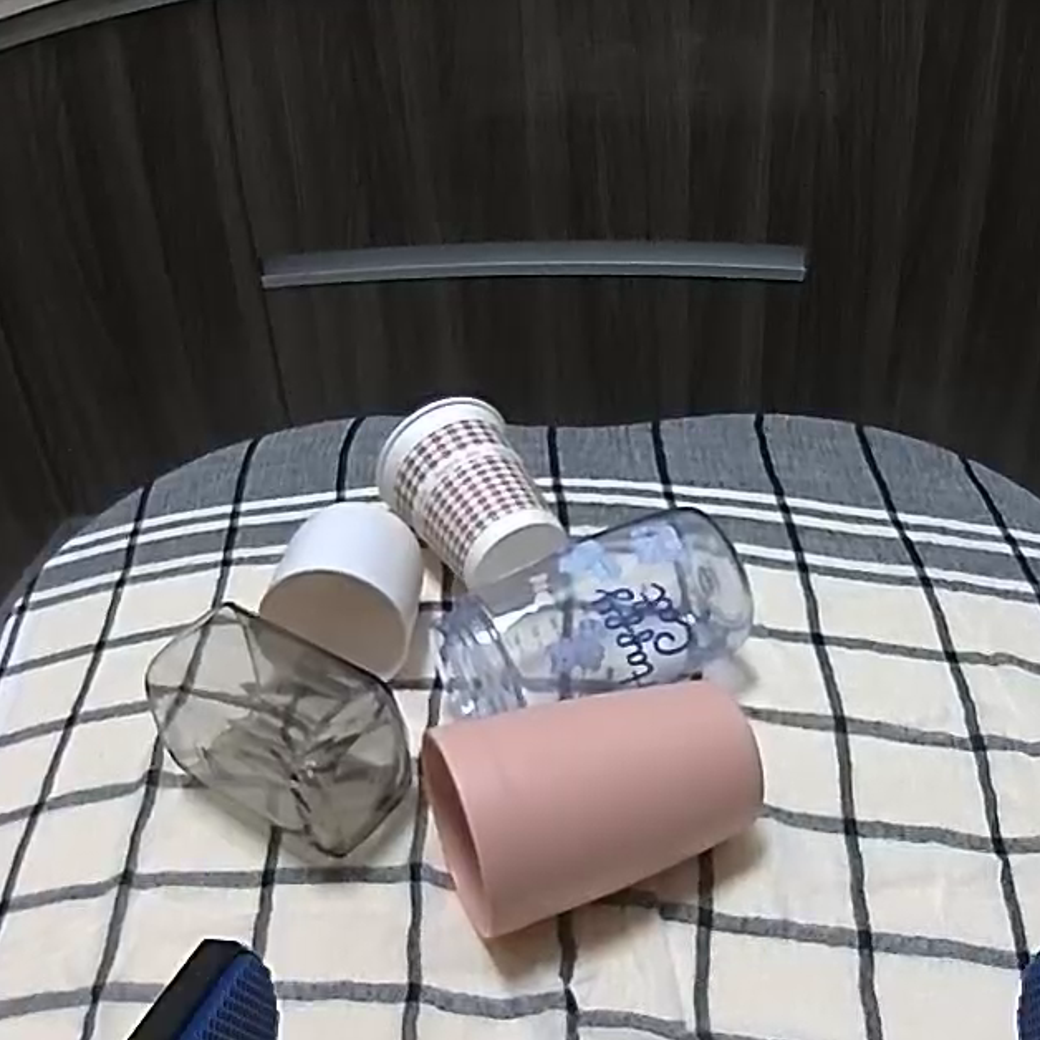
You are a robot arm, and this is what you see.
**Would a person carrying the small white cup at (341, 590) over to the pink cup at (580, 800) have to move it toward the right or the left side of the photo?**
Right.

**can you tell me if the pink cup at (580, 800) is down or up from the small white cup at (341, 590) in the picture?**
Down.

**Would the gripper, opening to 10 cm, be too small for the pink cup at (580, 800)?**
Nope.

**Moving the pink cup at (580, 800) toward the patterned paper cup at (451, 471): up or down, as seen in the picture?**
Up.

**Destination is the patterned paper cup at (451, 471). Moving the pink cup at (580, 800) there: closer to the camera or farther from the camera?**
Farther.

